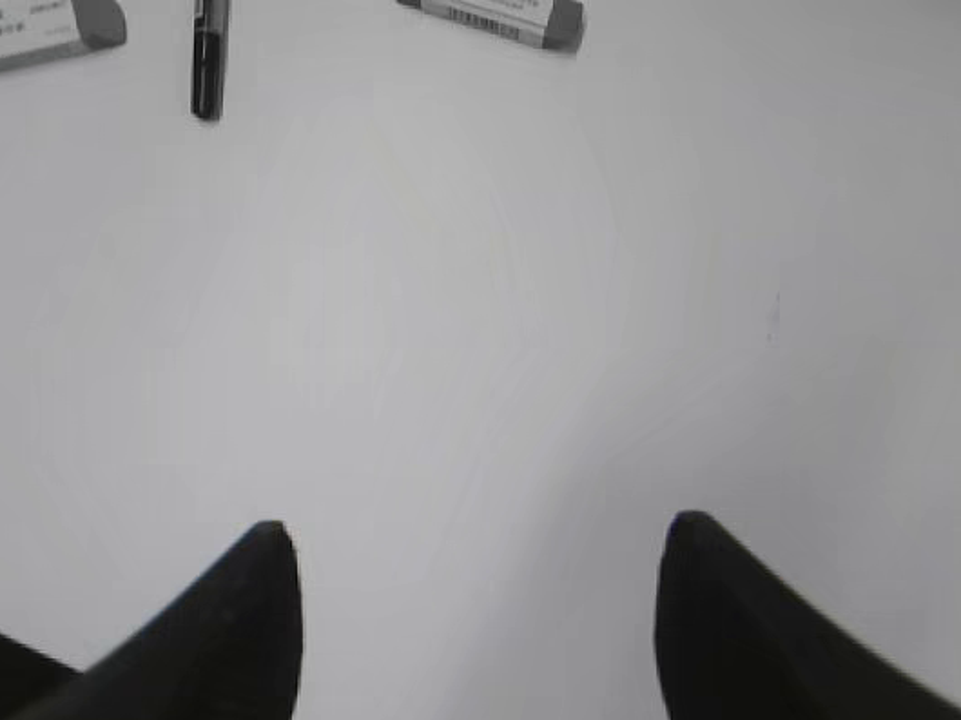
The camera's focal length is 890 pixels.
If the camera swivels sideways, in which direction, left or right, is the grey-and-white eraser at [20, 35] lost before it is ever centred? right
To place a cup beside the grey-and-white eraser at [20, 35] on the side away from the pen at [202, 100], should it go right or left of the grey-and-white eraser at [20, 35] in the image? left
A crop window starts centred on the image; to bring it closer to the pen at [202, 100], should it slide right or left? left
